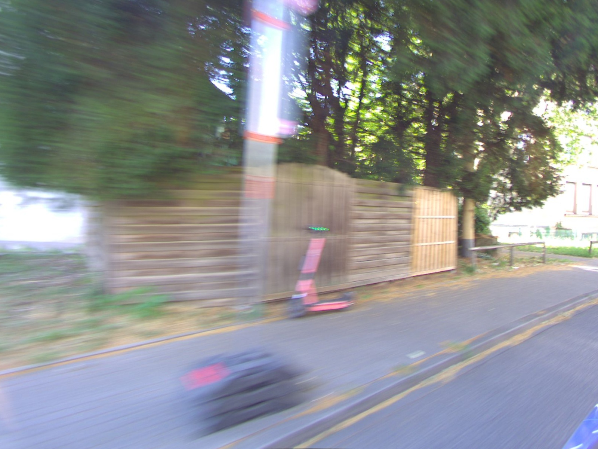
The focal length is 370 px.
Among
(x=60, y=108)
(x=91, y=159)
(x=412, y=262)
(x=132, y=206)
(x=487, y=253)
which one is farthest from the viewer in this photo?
(x=487, y=253)

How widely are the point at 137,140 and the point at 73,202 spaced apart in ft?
2.71

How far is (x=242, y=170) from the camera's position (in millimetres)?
5046

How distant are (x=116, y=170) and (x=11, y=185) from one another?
0.88 m

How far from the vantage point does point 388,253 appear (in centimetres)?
690

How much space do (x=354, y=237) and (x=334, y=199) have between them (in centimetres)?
75

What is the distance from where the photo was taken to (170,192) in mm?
4775

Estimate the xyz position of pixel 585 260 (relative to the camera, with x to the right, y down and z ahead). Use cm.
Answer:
(1004, 121, 1269)

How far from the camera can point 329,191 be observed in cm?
585

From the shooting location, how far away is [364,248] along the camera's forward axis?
6.42 meters

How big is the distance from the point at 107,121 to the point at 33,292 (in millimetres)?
3059

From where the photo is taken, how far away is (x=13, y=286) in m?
5.41

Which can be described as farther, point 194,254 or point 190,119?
point 194,254

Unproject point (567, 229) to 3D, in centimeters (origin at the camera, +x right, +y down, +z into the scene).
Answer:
(2044, 40, 2760)

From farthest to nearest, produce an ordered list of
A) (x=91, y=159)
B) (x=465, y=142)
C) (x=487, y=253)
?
(x=487, y=253) > (x=465, y=142) > (x=91, y=159)

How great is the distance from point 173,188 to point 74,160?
47.6 inches

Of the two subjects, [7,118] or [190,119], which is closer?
[7,118]

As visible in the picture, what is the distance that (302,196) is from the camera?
5.55 m

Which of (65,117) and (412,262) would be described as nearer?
(65,117)

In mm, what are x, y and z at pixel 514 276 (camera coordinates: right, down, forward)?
(5044, 1176, 8564)

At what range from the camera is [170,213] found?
4.78 m

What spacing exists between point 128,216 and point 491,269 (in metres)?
8.40

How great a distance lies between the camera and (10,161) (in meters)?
3.39
